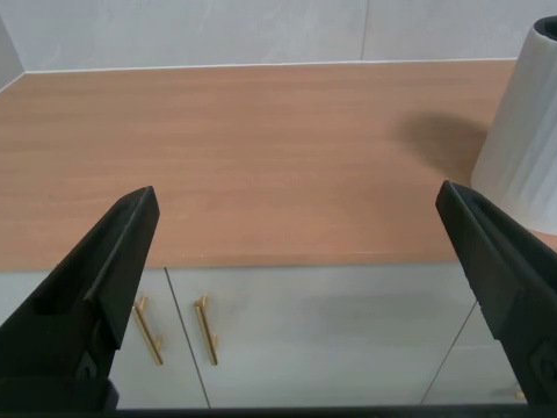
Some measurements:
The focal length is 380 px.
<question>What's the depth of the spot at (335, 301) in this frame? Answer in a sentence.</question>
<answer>The distance between the lens and the spot at (335, 301) is 0.481 m.</answer>
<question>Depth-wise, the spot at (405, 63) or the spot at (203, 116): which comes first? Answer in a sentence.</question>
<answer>Comparing how far the spot at (405, 63) and the spot at (203, 116) are from the camera, the nearer is the spot at (203, 116).</answer>
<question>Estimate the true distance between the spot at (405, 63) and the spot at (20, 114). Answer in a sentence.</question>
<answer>The spot at (405, 63) and the spot at (20, 114) are 0.808 m apart.</answer>
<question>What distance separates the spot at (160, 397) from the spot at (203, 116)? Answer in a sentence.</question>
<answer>distance from the spot at (160, 397) to the spot at (203, 116) is roughly 0.534 m</answer>
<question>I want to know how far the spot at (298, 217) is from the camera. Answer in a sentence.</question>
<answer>The depth of the spot at (298, 217) is 0.460 m.</answer>
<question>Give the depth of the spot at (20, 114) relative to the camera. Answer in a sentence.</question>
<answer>As far as I can tell, the spot at (20, 114) is 0.692 m from the camera.</answer>
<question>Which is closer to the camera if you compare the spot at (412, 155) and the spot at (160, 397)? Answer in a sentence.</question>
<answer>Of the spot at (412, 155) and the spot at (160, 397), the camera is closer to the spot at (412, 155).</answer>
